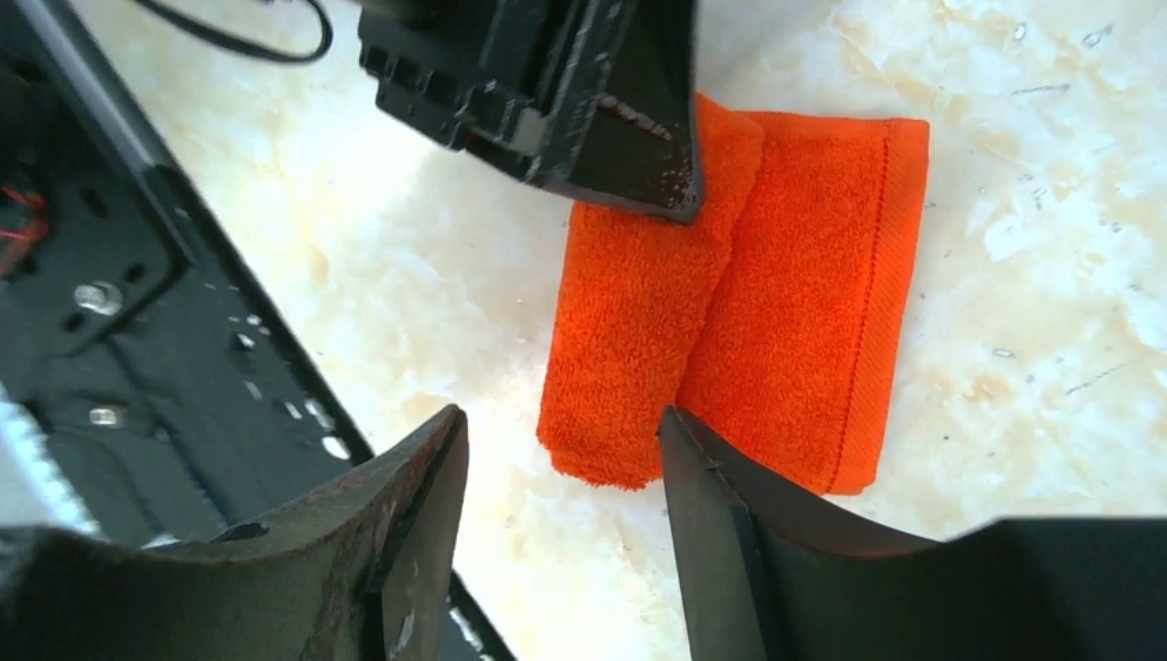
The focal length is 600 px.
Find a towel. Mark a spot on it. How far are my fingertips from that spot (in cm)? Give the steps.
Where the fingertips would meet: pixel (568, 416), depth: about 14.9 cm
Towel: pixel (731, 316), depth: about 20.8 cm
Forward = object depth - fingertip depth = 20.8 - 14.9 = 5.9 cm
Right of the fingertips: about 5.6 cm
Down from the fingertips: about -2.7 cm
Total distance = sqrt(forward^2 + right^2 + down^2) = sqrt(5.9^2 + 5.6^2 + (-2.7)^2) = 8.6 cm
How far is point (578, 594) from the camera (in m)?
0.235
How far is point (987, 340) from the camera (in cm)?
21.5
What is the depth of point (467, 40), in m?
0.125
